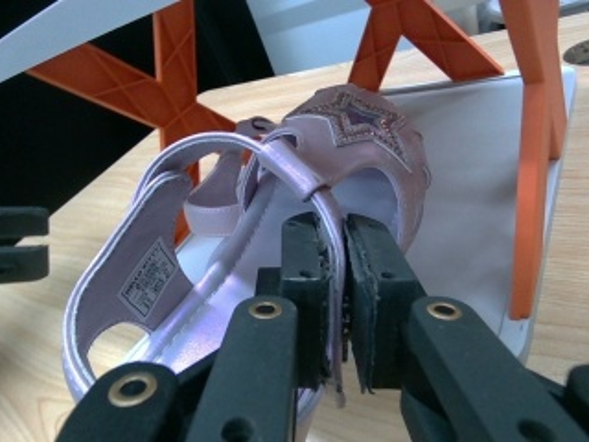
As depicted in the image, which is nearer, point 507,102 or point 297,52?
point 507,102

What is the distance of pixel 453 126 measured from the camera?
28.5 cm

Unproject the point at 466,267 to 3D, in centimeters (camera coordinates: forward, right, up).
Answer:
(19.1, 8.3, -2.3)

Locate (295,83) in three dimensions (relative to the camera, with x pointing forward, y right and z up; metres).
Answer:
(0.520, 0.001, 0.178)

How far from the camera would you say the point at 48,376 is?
26.8 cm

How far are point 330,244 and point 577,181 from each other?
192 mm

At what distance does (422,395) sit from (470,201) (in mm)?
178

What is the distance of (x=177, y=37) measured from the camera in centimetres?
29.2

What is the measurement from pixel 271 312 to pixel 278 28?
5.044 feet

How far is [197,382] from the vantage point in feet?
0.21

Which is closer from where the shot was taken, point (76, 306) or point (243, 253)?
point (76, 306)

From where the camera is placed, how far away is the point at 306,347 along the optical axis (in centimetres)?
7.8

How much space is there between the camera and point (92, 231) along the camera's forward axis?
16.57 inches

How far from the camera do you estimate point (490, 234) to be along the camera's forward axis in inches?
7.89

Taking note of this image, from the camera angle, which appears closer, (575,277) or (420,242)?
(575,277)

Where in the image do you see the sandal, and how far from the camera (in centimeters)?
(140,277), 13.9 centimeters

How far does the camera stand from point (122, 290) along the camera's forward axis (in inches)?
5.11
